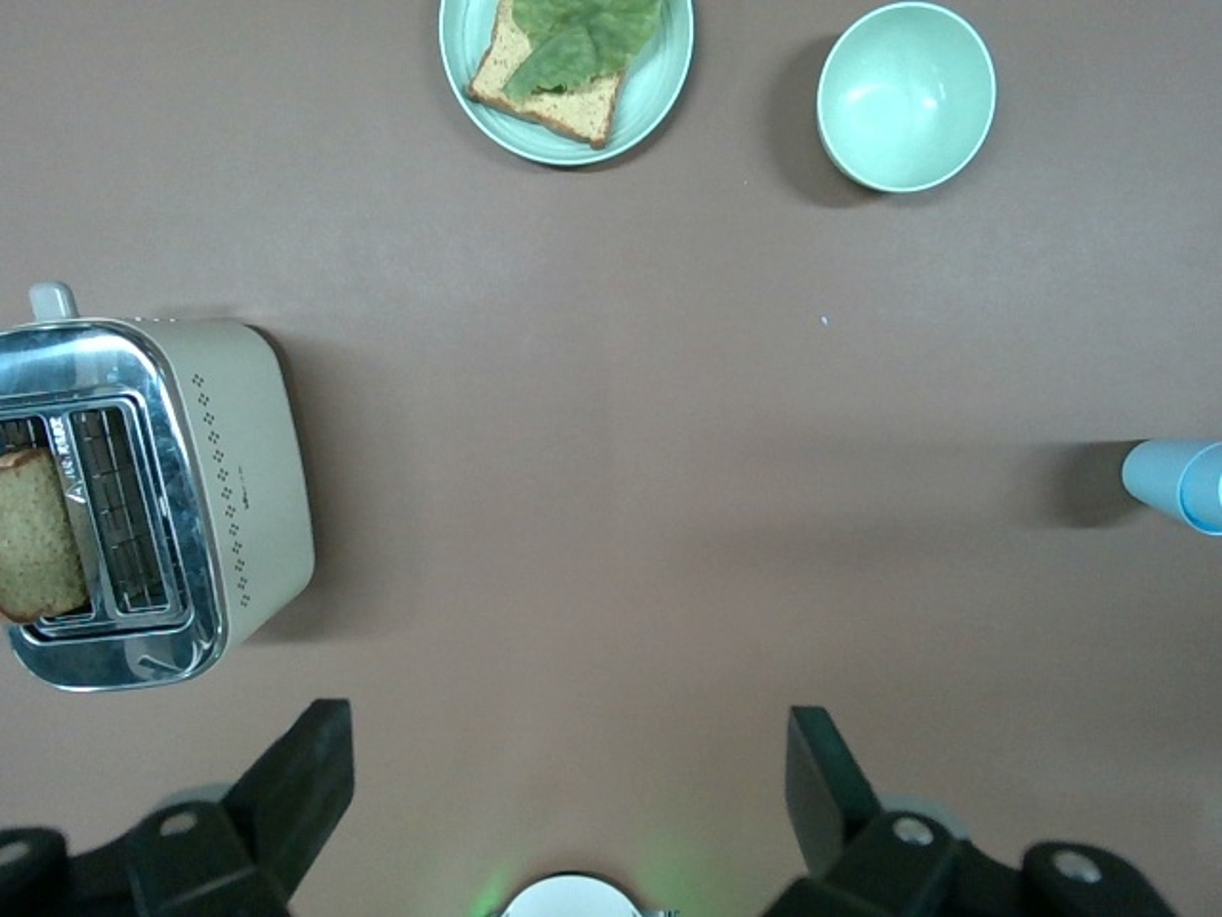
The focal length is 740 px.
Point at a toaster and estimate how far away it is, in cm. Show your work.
Position in the image: (163, 415)
Edges: (149, 319), (164, 683)
Apparent size = √((164 - 149)² + (683 - 319)²) = 364 px
Actual size ≈ 25.1 cm
Depth = focal length × actual size / apparent size = 740 × 25.1 / 364 = 51.0 cm
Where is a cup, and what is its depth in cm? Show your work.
Position in the image: (1173, 476)
Edges: (1172, 440), (1172, 516)
Apparent size = 516 - 440 = 76 px
Actual size ≈ 6.5 cm
Depth = focal length × actual size / apparent size = 740 × 6.5 / 76 = 63.3 cm
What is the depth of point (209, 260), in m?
0.624
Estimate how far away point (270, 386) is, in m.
0.602
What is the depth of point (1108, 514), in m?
0.665
